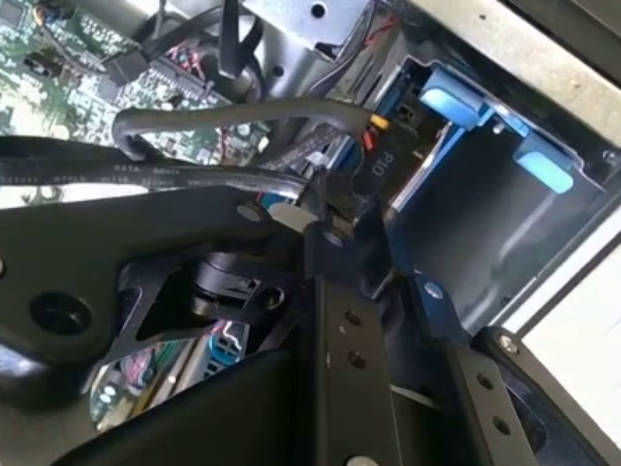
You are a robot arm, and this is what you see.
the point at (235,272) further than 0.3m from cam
No.
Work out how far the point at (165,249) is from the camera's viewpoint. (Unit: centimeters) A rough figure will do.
It's roughly 9cm from the lens.
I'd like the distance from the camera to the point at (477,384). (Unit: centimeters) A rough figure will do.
Maybe 9cm.
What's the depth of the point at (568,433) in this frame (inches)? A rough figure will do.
Looks like 4in.
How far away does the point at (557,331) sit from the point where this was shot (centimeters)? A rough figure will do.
Roughly 36cm.
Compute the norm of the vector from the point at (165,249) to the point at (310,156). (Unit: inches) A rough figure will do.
Roughly 5in in a straight line.
